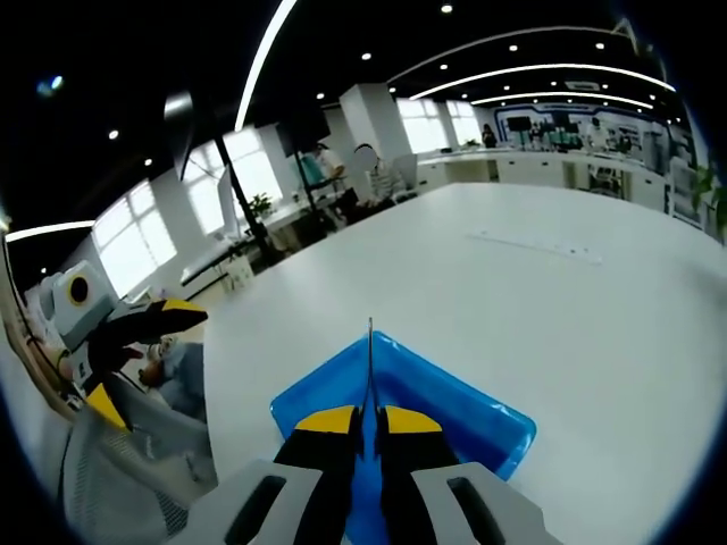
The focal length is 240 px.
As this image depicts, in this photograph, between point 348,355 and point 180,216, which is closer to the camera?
point 348,355

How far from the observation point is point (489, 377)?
19.6cm

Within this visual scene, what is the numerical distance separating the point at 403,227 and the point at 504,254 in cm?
32.3

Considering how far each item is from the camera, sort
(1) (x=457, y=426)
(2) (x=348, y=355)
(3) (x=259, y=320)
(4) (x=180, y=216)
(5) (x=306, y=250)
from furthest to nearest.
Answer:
(4) (x=180, y=216) > (5) (x=306, y=250) > (3) (x=259, y=320) > (2) (x=348, y=355) > (1) (x=457, y=426)

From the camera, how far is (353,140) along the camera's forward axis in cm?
400.7

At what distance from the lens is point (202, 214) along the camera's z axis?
3.172 metres

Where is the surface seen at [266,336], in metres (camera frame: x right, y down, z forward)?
(-0.167, 0.076, 0.373)

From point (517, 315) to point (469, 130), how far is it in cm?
709.7

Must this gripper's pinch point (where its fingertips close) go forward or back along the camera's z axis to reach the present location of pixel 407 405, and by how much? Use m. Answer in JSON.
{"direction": "forward", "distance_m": 0.070}

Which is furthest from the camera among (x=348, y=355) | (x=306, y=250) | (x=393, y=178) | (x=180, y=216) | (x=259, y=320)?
(x=180, y=216)

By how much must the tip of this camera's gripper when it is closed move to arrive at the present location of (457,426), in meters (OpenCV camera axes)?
(0.068, 0.045, 0.033)

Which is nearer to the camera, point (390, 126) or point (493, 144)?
point (390, 126)

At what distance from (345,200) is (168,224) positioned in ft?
10.125

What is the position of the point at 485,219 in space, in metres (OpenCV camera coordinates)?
(0.295, -0.178, 0.525)

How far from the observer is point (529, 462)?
11.3cm

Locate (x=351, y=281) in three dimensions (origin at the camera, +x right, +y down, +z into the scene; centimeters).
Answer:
(-2.8, -1.9, 45.2)

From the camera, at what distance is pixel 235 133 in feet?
9.948

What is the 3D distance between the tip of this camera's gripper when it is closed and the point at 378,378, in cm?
10.4

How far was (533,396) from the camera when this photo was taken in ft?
0.519

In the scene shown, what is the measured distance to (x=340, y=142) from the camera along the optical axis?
392.7 cm

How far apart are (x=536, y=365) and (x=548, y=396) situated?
0.039 meters

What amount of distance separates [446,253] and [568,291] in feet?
0.778

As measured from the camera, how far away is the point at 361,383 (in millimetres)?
222

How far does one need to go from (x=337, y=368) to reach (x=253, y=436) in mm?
131

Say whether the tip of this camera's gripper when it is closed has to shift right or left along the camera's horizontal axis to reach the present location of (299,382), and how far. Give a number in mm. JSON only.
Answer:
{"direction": "left", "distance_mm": 63}

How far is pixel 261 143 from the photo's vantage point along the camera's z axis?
335.3 cm

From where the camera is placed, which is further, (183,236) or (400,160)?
(183,236)
